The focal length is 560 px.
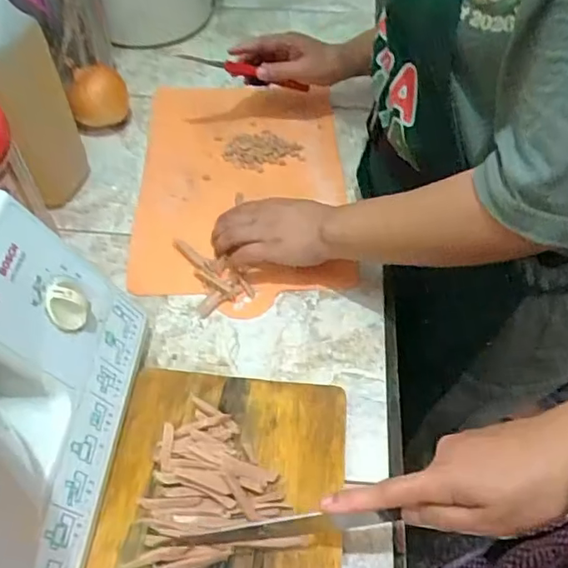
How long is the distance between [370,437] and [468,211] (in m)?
0.210

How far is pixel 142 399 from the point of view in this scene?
0.485 m

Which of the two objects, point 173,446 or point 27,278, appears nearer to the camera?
point 27,278

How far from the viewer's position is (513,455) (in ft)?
1.097

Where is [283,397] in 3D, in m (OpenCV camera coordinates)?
(0.000, 0.099, 0.485)

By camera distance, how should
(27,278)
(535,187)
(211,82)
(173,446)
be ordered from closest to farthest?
(535,187)
(27,278)
(173,446)
(211,82)

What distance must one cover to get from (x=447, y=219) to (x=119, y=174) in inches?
16.96

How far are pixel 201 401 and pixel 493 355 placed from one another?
312mm

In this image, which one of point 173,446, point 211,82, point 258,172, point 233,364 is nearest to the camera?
point 173,446

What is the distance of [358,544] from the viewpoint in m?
0.434

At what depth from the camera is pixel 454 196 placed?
1.348 ft

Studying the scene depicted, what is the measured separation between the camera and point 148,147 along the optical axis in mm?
729

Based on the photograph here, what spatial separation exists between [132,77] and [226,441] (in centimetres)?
61.5

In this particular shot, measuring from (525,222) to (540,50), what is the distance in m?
0.106

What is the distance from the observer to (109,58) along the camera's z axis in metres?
0.843

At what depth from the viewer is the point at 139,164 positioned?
0.703m

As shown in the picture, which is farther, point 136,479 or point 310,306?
point 310,306

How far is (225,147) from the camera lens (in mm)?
708

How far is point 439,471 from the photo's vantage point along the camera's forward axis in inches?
13.79

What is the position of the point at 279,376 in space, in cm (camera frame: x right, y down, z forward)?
(-0.4, 8.6, 51.7)

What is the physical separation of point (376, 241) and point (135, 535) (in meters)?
0.298

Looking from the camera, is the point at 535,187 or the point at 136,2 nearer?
the point at 535,187

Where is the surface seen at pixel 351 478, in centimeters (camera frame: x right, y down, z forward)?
(5.6, 16.2, 46.4)
